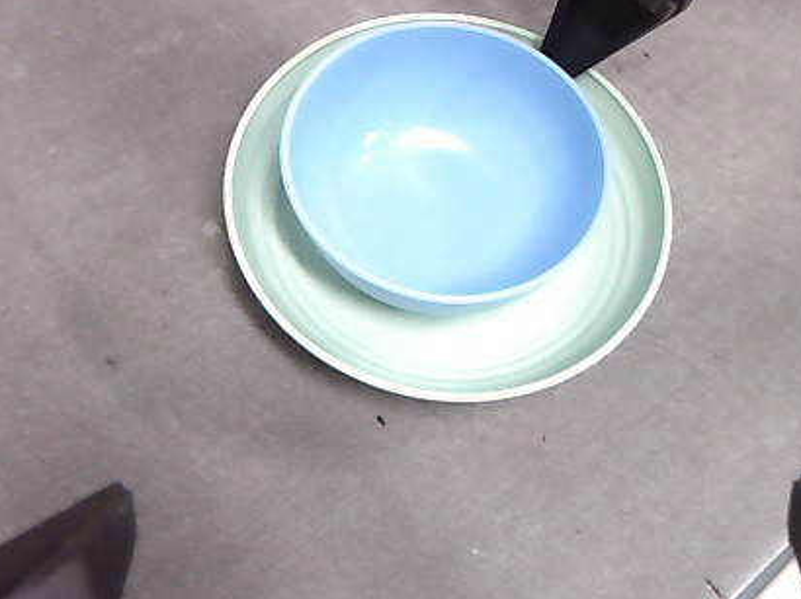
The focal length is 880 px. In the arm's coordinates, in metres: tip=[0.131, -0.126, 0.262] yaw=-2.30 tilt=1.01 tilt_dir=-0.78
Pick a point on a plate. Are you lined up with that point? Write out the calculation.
Plate: at (608, 281)
Spot straight below the gripper: below the image
Gap right in the image ≈ 0.087 m
Gap up in the image ≈ 0.219 m
Image right, in the arm's axes = (cos(yaw), sin(yaw)) = (cos(-2.30), sin(-2.30)) = (-0.666, -0.746)
Image up, in the arm's axes = (-sin(yaw), cos(yaw)) = (0.746, -0.666)
Move = gap right * image right + gap up * image up = 0.087 * (-0.666, -0.746) + 0.219 * (0.746, -0.666) = (0.105, -0.211) m
New position = tip + move = (0.131, -0.126) + (0.105, -0.211) = (0.236, -0.337) m
Length of the move = sqrt(0.105^2 + (-0.211)^2) = 0.236 m
Lined up (within 0.02 m)? 0.236 >= 0.02, so no
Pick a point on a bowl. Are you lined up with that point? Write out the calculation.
Bowl: at (442, 164)
Spot straight below the gripper: below the image
Gap right in the image ≈ 0.002 m
Gap up in the image ≈ 0.280 m
Image right, in the arm's axes = (cos(yaw), sin(yaw)) = (cos(-2.30), sin(-2.30)) = (-0.666, -0.746)
Image up, in the arm's axes = (-sin(yaw), cos(yaw)) = (0.746, -0.666)
Move = gap right * image right + gap up * image up = 0.002 * (-0.666, -0.746) + 0.280 * (0.746, -0.666) = (0.208, -0.188) m
New position = tip + move = (0.131, -0.126) + (0.208, -0.188) = (0.339, -0.314) m
Length of the move = sqrt(0.208^2 + (-0.188)^2) = 0.280 m
Lined up (within 0.02 m)? 0.280 >= 0.02, so no
